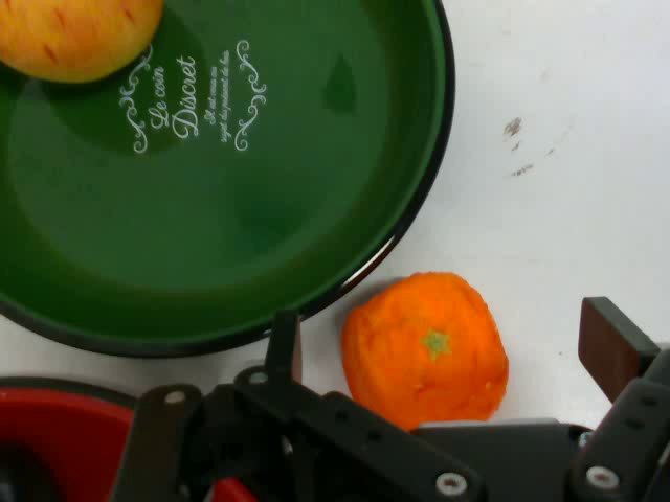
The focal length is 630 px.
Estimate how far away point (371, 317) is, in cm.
21.1
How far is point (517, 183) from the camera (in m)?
0.269
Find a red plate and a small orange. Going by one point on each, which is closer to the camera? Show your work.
Red plate: at (41, 440), depth ≈ 22.8 cm
Small orange: at (424, 350), depth ≈ 20.5 cm
Comparison: 20.5 < 22.8
Closer: small orange
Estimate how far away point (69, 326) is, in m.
0.224
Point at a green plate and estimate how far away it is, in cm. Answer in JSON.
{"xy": [263, 209], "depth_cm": 26.4}
